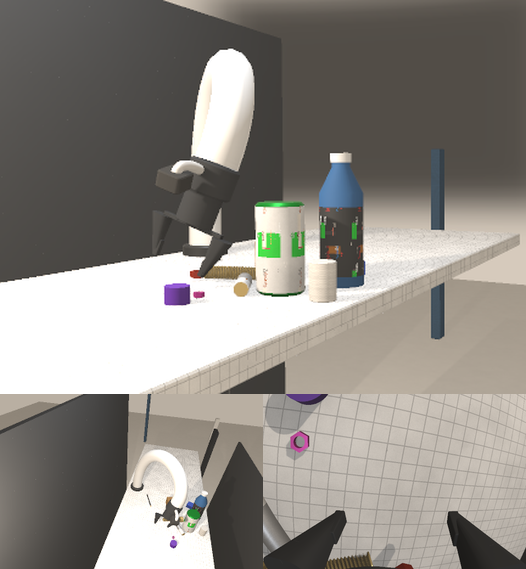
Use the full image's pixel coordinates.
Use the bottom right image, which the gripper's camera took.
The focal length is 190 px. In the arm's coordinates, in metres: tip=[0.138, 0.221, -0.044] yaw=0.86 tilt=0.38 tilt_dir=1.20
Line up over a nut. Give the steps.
Nut: pixel (294, 443)
Where the gripper would land: (384, 500)
Gap right in the image: about -0.066 m
Gap up in the image: about 0.052 m
Image right, in the arm's axes = (cos(yaw), sin(yaw)) = (cos(0.86), sin(0.86)) = (0.652, 0.758)
Image up, in the arm's axes = (-sin(yaw), cos(yaw)) = (-0.758, 0.652)
Move = gap right * image right + gap up * image up = -0.066 * (0.652, 0.758) + 0.052 * (-0.758, 0.652) = (-0.082, -0.016) m
Goal = tip + move = (0.138, 0.221) + (-0.082, -0.016) = (0.056, 0.205) m
Distance to move = sqrt((-0.082)^2 + (-0.016)^2) = 0.084 m
Already lined up (within 0.02 m)? 0.084 >= 0.02, so no
